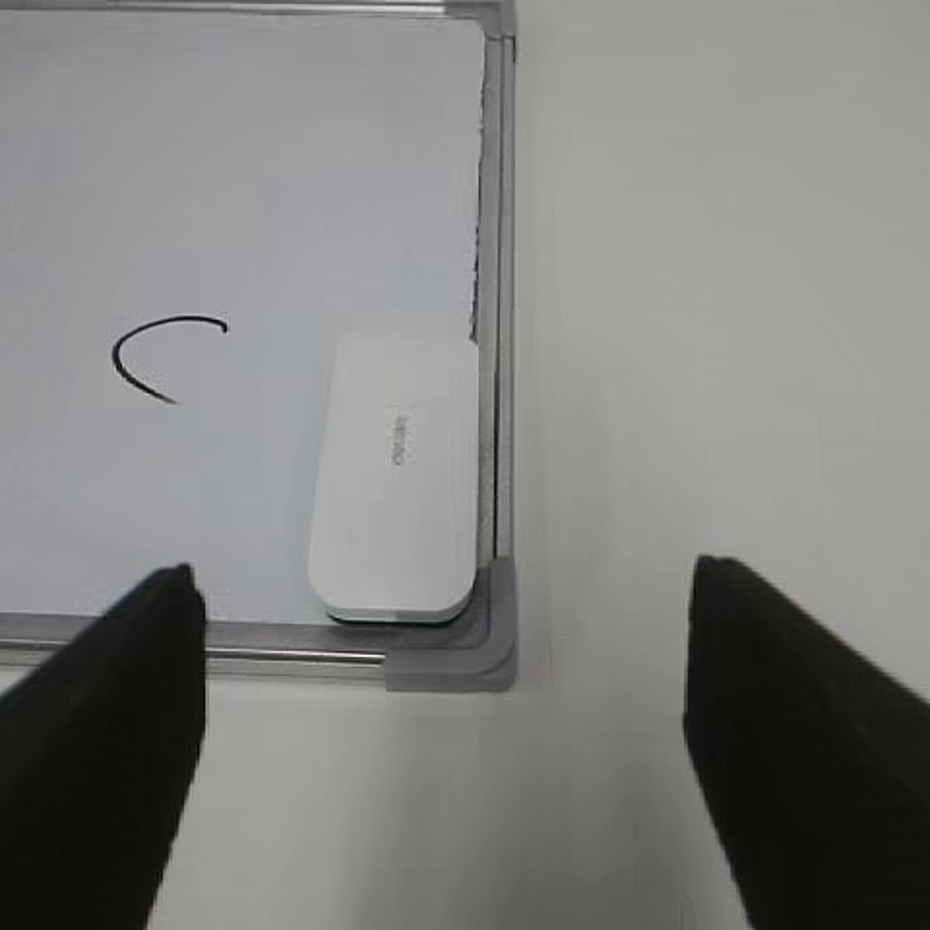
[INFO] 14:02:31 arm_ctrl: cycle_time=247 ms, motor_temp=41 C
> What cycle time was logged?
The logged cycle time was 247 ms.
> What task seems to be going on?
Erasing a whiteboard
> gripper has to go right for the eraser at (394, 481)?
no
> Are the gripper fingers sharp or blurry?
Blurry
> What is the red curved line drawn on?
The curved line is black, not red, and it's drawn on a whiteboard.
